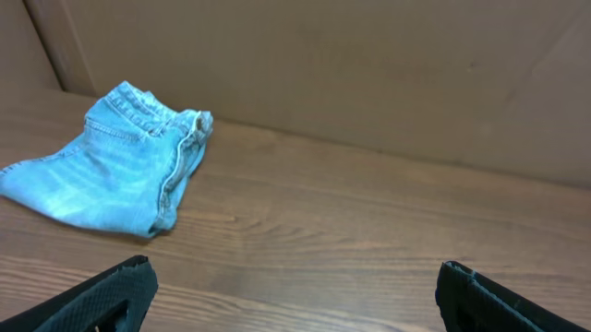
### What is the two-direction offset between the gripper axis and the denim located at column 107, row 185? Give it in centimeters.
left 27.0 cm, down 13.9 cm

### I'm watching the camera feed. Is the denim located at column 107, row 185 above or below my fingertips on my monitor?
above

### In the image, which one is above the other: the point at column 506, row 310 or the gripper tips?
the gripper tips

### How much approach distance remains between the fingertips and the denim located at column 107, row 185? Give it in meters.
0.298 m

